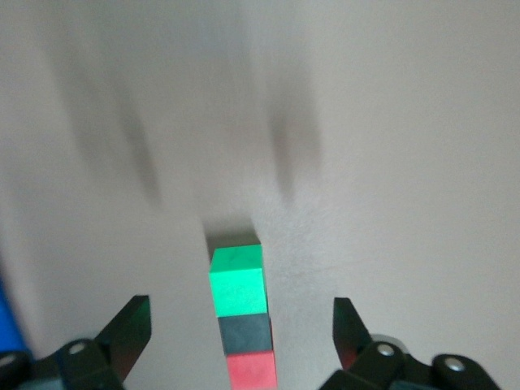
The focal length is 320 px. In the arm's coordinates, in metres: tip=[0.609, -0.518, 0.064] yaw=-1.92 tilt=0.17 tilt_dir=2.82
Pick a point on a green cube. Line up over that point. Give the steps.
Green cube: at (236, 271)
Spot straight below the gripper: (245, 288)
Gap right in the picture ≈ -0.005 m
Gap up in the picture ≈ 0.012 m
Picture right, in the arm's axes = (cos(yaw), sin(yaw)) = (cos(-1.92), sin(-1.92)) = (-0.342, -0.940)
Picture up, in the arm's axes = (-sin(yaw), cos(yaw)) = (0.940, -0.342)
Move = gap right · picture right + gap up · picture up = -0.005 · (-0.342, -0.940) + 0.012 · (0.940, -0.342) = (0.013, 0.001) m
Goal = tip + move = (0.609, -0.518) + (0.013, 0.001) = (0.622, -0.517) m
Distance to move = √(0.013² + 0.001²) = 0.013 m
Lined up before moving (within 0.02 m)? 0.013 < 0.02, so yes
